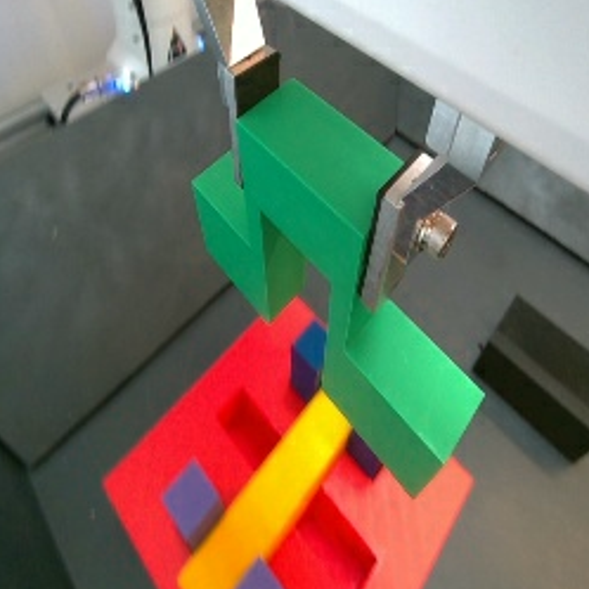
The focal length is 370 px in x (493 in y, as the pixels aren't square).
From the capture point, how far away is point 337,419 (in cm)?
31.8

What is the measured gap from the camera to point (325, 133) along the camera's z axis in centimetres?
14.0

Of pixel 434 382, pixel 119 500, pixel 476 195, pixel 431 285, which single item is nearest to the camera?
pixel 434 382

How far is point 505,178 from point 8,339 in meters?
0.659

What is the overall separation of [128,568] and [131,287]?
213mm

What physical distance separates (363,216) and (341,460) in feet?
0.811

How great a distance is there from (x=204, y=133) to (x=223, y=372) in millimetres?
229

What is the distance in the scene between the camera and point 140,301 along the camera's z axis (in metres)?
0.420

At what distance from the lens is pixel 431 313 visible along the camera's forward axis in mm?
477

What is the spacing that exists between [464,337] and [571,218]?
0.229 m

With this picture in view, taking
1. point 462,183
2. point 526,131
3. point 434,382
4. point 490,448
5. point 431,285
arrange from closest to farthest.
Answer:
point 526,131 < point 462,183 < point 434,382 < point 490,448 < point 431,285

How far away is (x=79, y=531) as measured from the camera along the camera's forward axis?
1.129 ft

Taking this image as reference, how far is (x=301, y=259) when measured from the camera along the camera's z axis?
21.4cm

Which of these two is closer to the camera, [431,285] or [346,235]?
[346,235]

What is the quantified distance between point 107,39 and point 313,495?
865 millimetres

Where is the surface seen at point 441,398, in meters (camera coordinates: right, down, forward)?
(0.061, 0.032, 0.154)

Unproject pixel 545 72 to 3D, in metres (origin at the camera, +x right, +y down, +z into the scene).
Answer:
(0.038, -0.026, 0.057)

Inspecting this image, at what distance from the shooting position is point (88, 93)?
62.0 cm

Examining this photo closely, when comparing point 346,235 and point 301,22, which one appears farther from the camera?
point 301,22

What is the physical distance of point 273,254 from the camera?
187 mm

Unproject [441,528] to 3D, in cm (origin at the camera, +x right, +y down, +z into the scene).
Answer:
(12.1, 14.5, 30.5)

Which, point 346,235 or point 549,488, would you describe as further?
point 549,488

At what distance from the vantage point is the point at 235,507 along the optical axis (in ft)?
0.924
